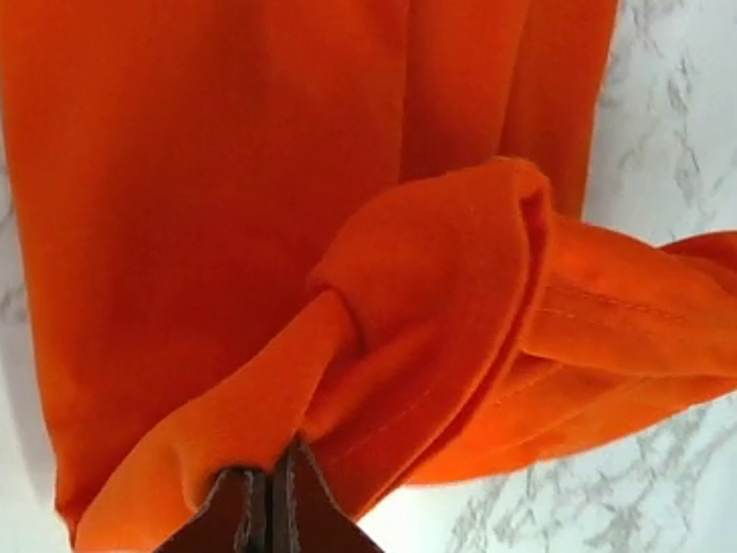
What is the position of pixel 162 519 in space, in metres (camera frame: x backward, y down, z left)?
(-0.160, 0.051, 0.044)

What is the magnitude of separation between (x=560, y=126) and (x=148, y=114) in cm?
13.2

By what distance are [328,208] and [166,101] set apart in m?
0.055

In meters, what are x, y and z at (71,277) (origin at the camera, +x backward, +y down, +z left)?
(-0.198, 0.000, 0.076)

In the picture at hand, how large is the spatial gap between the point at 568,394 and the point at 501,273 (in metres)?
0.056

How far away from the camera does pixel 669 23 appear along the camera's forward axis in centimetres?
28.3

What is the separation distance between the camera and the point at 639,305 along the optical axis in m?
0.186

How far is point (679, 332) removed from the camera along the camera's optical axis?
0.193 meters

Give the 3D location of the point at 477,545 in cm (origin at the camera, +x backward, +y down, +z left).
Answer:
(-32.5, 11.2, -4.5)

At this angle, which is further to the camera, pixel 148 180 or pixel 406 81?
pixel 406 81

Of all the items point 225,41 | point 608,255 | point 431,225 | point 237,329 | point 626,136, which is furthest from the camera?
point 626,136

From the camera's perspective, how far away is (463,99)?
0.236 metres

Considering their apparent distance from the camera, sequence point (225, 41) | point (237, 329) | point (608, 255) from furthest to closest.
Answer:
point (237, 329), point (225, 41), point (608, 255)

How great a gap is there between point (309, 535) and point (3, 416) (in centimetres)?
14.6

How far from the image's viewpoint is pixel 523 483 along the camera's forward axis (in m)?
0.325

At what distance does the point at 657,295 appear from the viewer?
186mm

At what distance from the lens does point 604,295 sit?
18.0 cm

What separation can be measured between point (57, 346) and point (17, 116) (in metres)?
0.059

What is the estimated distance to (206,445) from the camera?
136mm

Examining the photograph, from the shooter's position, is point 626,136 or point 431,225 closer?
point 431,225

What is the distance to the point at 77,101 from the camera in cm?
18.7

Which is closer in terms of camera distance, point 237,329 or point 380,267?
point 380,267

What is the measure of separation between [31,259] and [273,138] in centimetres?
7.1
